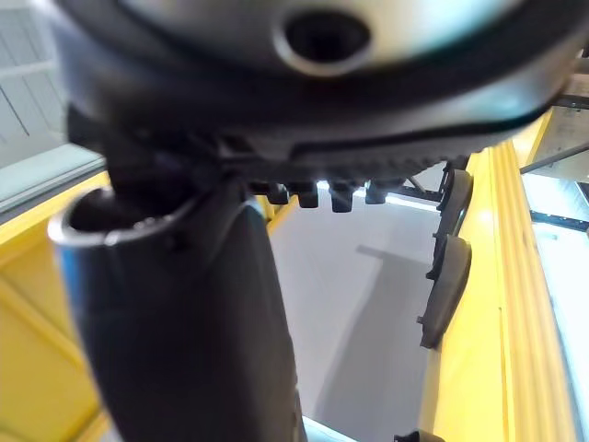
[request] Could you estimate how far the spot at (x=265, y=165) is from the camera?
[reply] Looks like 63 millimeters.
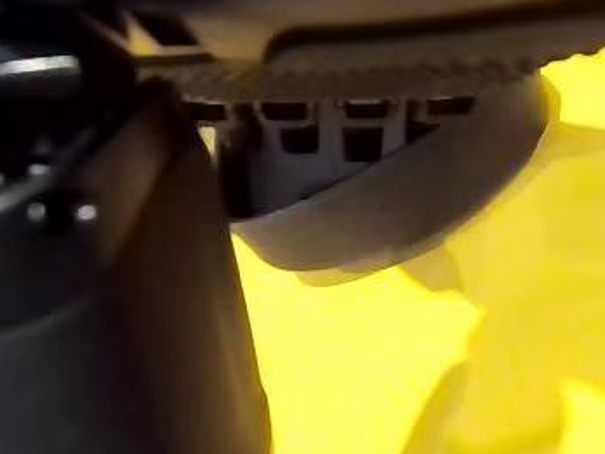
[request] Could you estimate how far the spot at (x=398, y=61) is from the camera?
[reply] Looks like 67 millimeters.
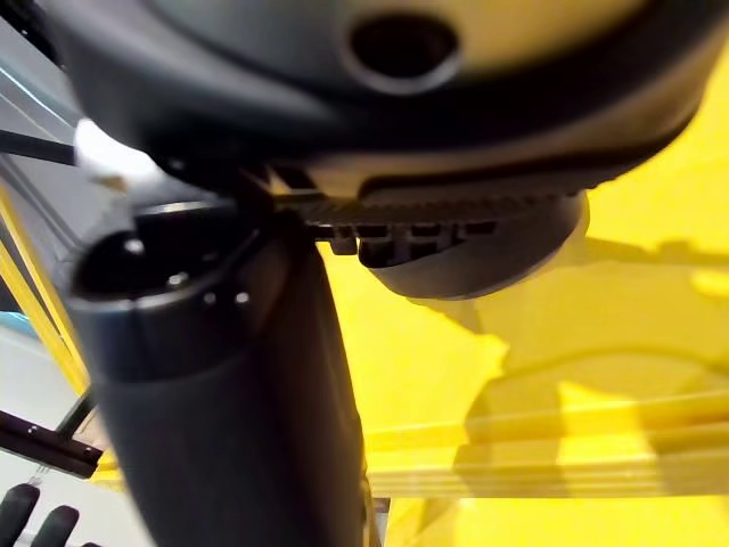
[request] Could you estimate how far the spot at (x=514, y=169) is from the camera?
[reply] Looks like 58 millimeters.
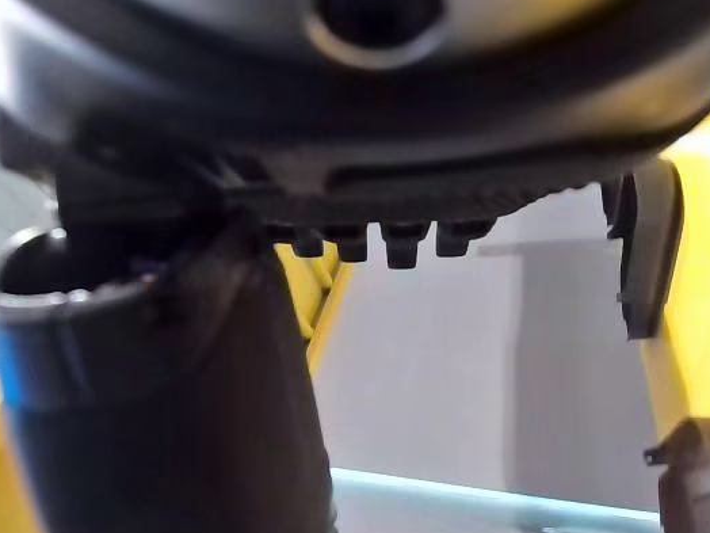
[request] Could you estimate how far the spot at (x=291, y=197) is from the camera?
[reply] Looks like 62 millimeters.
